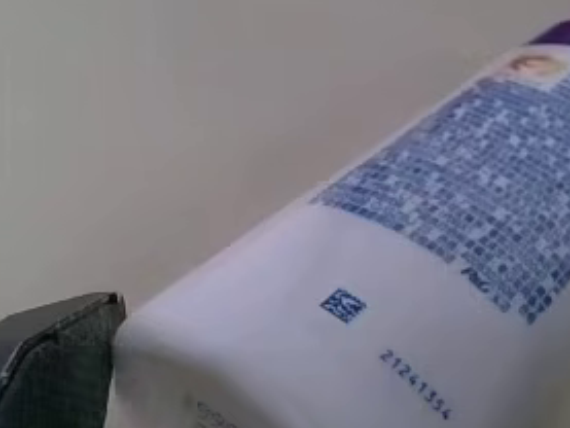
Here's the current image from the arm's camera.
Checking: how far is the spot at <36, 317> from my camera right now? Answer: approximately 3.4 inches
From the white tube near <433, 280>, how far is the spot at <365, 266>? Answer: approximately 0.3 inches
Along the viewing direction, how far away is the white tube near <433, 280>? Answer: approximately 3.9 inches
